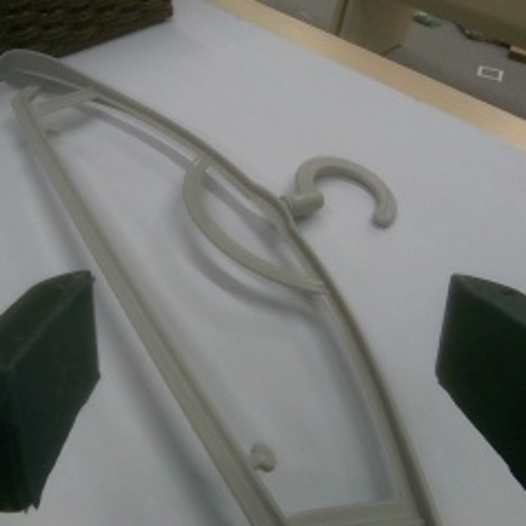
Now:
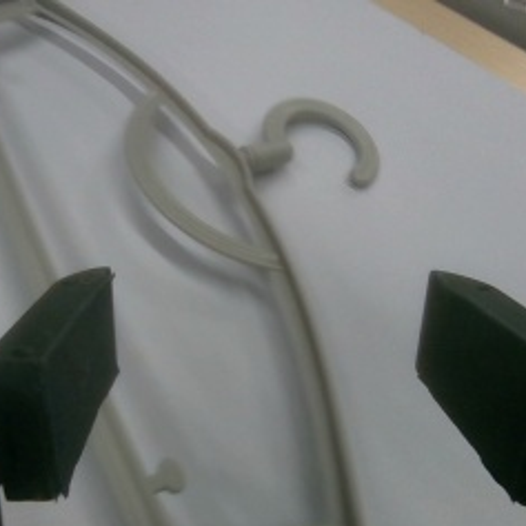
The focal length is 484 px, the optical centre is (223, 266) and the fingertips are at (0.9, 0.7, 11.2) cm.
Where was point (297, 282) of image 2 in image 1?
[343, 303]
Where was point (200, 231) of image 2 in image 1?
[254, 262]
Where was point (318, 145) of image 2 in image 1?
[343, 194]
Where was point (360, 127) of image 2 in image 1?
[377, 178]
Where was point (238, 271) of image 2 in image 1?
[289, 299]
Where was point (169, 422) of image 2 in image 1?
[251, 421]
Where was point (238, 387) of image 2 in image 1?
[303, 394]
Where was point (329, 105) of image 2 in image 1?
[348, 161]
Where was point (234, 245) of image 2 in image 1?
[284, 274]
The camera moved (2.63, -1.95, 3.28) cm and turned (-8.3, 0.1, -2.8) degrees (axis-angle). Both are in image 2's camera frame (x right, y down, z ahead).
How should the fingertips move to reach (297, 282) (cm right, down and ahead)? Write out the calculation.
Match in image 1: (343, 303)
Lens distortion: small
With the camera's turn undone = (343, 303) rotated by (8.3, -0.1, 2.8) degrees = (342, 239)
Shift in x = 342 − 297 = 45 px
Pixels from centre = 342 − 223 = 119 px
Depth = (focal length × move right − pixels from centre × move ahead) / shift = (484 × 2.63 − 119 × 3.28) / 45 = (1272.92 − 390.32) / 45 = 882.6 / 45 = 19.6 cm
Right of the camera = (x − centre x) × depth / focal length = (297 − 223) × 19.6 / 484 = 3.0 cm
Down from the camera = (y − centre y) × depth / focal length = (282 − 266) × 19.6 / 484 = 0.6 cm
From the fingertips = (right, down, depth) − fingertips = (3.0, 0.6, 19.6) − (0.9, 0.7, 11.2) = (2.1, -0.1, 8.4) cm
Between the fingers? no
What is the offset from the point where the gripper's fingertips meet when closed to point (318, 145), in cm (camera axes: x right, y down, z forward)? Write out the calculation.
Match in image 1: (343, 194)
Lens distortion: small
With the camera's turn undone = (343, 194) rotated by (8.3, -0.1, 2.8) degrees = (351, 127)
Shift in x = 351 − 318 = 33 px
Pixels from centre = 351 − 223 = 128 px
Depth = (focal length × move right − pixels from centre × move ahead) / shift = (484 × 2.63 − 128 × 3.28) / 33 = (1272.92 − 419.84) / 33 = 853.08 / 33 = 25.9 cm
Right of the camera = (x − centre x) × depth / focal length = (318 − 223) × 25.9 / 484 = 5.1 cm
Down from the camera = (y − centre y) × depth / focal length = (145 − 266) × 25.9 / 484 = -6.5 cm
From the fingertips = (right, down, depth) − fingertips = (5.1, -6.5, 25.9) − (0.9, 0.7, 11.2) = (4.2, -7.2, 14.7) cm
Between the fingers? no
